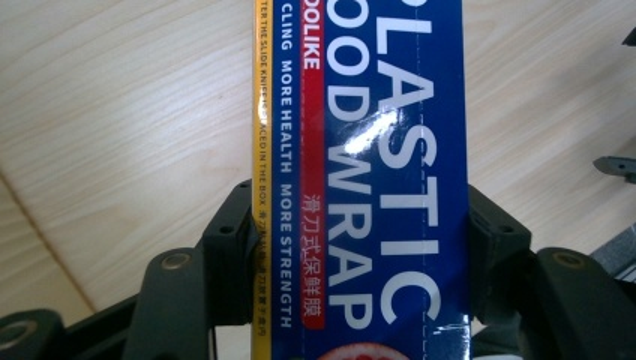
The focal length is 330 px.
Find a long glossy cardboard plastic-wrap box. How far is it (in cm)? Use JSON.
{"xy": [360, 201], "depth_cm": 7.9}
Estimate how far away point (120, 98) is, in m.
0.216
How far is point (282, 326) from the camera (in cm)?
7.6
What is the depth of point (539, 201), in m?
0.296
